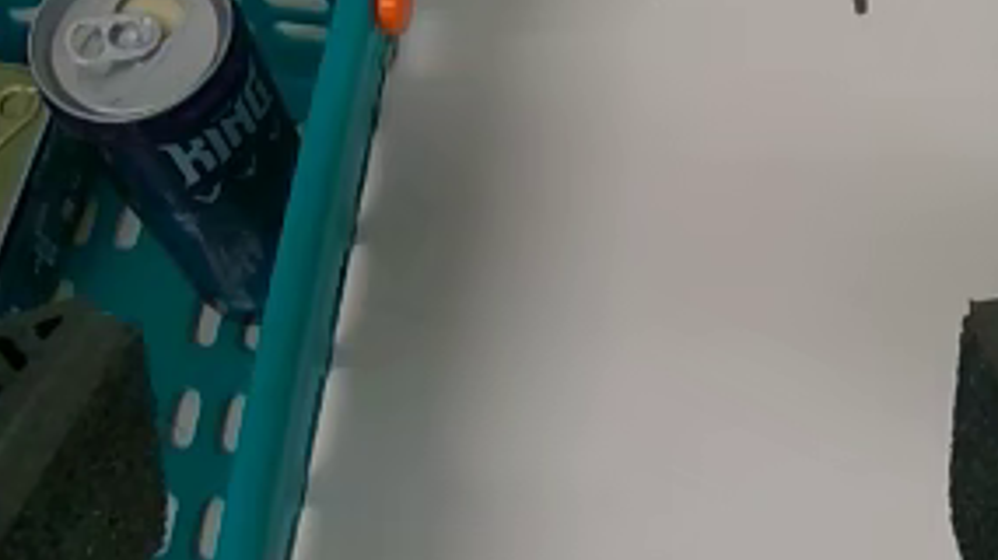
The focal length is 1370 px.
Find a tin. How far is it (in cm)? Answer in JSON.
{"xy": [145, 64], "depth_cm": 36.1}
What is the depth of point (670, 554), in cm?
32.2
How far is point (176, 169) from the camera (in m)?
0.376
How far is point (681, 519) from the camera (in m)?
0.326
